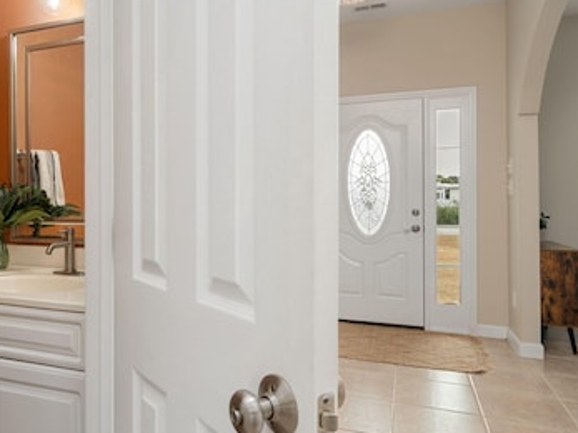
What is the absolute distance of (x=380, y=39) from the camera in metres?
4.76

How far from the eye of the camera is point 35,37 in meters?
2.02

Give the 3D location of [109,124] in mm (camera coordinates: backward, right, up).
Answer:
(-1166, -446, 229)

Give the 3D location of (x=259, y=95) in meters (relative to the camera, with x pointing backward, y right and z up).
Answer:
(-0.63, -0.04, 0.15)

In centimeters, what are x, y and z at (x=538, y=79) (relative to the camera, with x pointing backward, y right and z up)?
(-384, 172, 98)

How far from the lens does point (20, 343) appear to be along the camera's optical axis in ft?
4.53

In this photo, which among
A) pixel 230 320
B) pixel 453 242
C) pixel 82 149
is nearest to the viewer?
pixel 230 320

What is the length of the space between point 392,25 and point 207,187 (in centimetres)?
446

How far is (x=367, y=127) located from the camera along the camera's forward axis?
192 inches

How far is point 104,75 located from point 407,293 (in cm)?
411

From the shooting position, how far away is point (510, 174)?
4.34m

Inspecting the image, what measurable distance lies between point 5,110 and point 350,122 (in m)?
3.39

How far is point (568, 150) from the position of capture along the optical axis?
195 inches

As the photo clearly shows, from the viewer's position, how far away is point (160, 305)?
862 millimetres

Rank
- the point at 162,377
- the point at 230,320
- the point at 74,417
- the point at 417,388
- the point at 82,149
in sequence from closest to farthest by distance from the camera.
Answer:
the point at 230,320 → the point at 162,377 → the point at 74,417 → the point at 82,149 → the point at 417,388

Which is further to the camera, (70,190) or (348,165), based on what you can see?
(348,165)

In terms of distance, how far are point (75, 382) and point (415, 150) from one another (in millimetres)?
3976

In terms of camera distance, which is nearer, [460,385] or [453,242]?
[460,385]

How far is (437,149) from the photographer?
4.74 metres

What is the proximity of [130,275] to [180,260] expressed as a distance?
25 cm

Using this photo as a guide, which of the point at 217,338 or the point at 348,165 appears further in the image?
the point at 348,165

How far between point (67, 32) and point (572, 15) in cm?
461

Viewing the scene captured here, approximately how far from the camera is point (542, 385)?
138 inches
